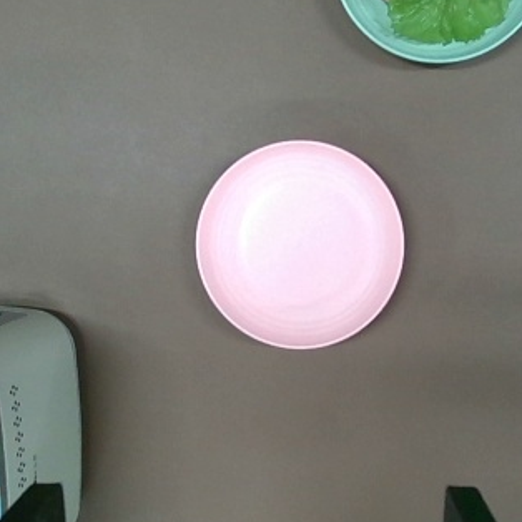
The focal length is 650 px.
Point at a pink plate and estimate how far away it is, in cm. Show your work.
Location: (298, 228)
Opposite edges: (300, 140), (300, 348)
Apparent size = 348 - 140 = 208 px
Real size ≈ 19.9 cm
Distance from the camera = focal length × real size / apparent size = 650 × 19.9 / 208 = 62.2 cm
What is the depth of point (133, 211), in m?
0.64
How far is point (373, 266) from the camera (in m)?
0.62
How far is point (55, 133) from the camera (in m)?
0.63
